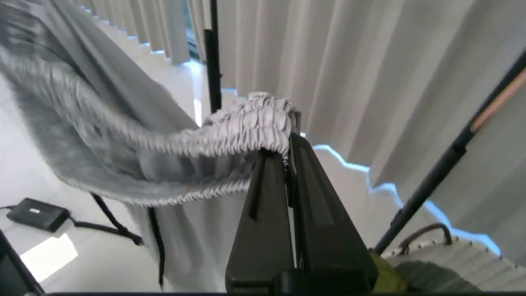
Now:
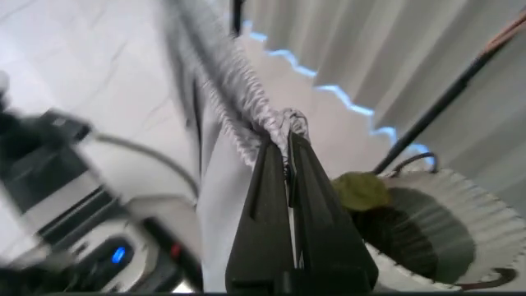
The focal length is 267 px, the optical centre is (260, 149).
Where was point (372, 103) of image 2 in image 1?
[367, 159]
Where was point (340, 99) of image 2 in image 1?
[334, 156]
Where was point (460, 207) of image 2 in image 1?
[489, 283]
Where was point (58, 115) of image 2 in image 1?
[34, 202]
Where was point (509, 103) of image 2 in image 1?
[512, 152]
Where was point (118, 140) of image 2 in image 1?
[98, 224]
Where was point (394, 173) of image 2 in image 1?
[401, 249]
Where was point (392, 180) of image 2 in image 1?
[401, 257]
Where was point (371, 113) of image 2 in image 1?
[367, 169]
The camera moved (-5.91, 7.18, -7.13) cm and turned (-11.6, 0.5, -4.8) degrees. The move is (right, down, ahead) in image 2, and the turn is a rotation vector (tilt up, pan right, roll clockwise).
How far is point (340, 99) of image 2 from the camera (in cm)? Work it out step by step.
Match in image 1: (334, 156)
Lens distortion: small
With the camera's turn undone = (334, 156) rotated by (11.6, -0.5, 4.8) degrees = (334, 108)
Parallax in y = 108 - 99 = 9 px, too small to triangulate
Estimated depth ≈ 154.7 cm
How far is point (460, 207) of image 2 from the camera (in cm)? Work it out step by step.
Match in image 1: (489, 283)
Lens distortion: small
With the camera's turn undone = (489, 283) rotated by (11.6, -0.5, 4.8) degrees = (458, 237)
Parallax in y = 237 - 207 = 30 px
Pixels from centre = 237 - 149 = 88 px
Depth = (focal length · move down - pixels from centre · move ahead) / parallax = (267 · 7.18 - 88 · (-7.13)) / 30 = (1917.06 - (-627.44)) / 30 = 2544.5 / 30 = 84.8 cm
